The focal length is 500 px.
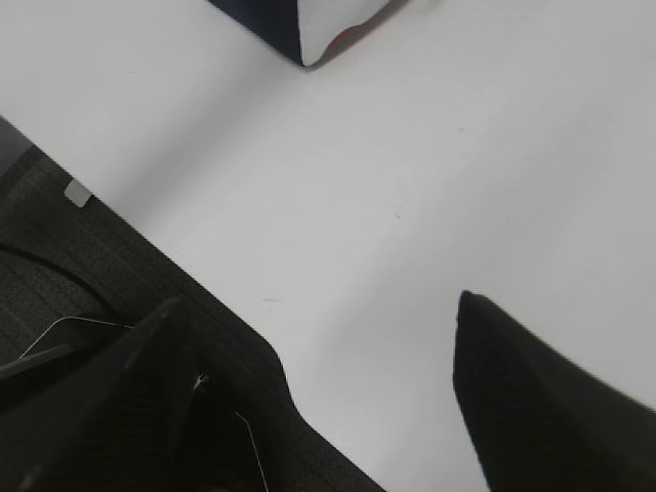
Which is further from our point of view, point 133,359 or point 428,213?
point 428,213

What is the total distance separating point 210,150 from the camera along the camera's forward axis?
419 millimetres

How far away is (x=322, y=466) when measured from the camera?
102.5cm

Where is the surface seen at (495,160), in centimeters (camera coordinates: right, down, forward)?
(13.7, -5.6, 42.0)

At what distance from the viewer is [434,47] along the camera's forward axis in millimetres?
457

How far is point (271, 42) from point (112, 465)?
1.373ft

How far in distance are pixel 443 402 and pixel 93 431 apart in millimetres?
320

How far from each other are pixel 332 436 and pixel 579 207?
261mm

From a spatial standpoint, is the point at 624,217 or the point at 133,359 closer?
the point at 133,359

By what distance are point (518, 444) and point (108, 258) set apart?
1.21 metres

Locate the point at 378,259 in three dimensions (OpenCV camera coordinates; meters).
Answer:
(0.038, 0.025, 0.390)

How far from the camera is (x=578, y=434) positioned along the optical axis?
0.224 feet

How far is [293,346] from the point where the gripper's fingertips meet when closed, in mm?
255

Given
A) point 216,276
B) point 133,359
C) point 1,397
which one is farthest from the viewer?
point 1,397

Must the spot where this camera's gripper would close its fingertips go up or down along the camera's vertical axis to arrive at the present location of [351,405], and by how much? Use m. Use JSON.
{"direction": "down", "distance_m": 0.100}

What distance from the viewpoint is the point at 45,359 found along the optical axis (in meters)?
0.94

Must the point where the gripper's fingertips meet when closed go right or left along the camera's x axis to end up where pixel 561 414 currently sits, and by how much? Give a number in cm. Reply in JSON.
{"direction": "right", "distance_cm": 3.5}

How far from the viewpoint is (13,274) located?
1.15 metres

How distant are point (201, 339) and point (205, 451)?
22.8 cm

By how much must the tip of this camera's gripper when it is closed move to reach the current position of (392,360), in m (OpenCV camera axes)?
(0.046, 0.071, 0.244)

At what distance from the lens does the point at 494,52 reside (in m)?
0.46

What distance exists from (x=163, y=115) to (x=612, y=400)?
416mm

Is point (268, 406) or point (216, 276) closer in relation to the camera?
point (216, 276)

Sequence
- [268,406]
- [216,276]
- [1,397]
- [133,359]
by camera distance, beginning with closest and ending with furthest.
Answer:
[133,359] < [216,276] < [1,397] < [268,406]

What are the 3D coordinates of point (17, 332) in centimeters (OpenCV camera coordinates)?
(-68.0, 22.9, 110.4)

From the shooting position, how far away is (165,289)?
3.753ft

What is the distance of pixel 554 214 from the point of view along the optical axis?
0.40 metres
